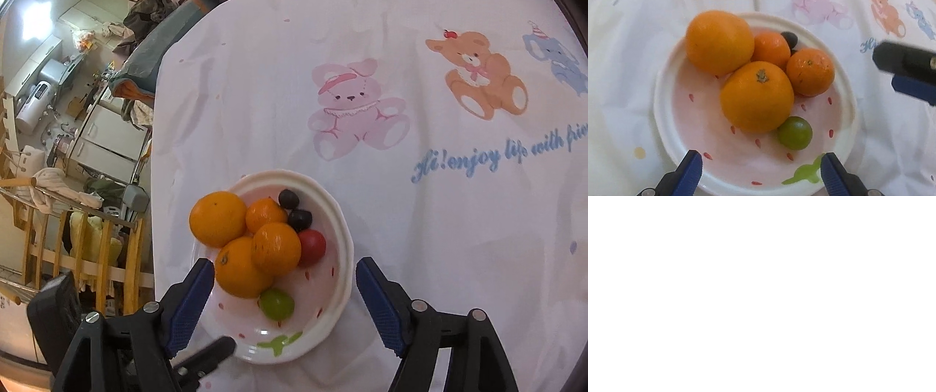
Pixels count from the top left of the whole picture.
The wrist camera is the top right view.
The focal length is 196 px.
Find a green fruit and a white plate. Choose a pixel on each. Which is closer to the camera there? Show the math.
Green fruit: at (795, 133), depth ≈ 17.1 cm
White plate: at (671, 129), depth ≈ 14.9 cm
Depths: 14.9 < 17.1
Closer: white plate
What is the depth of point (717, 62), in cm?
15.3
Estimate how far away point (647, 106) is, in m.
0.152
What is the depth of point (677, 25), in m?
0.194
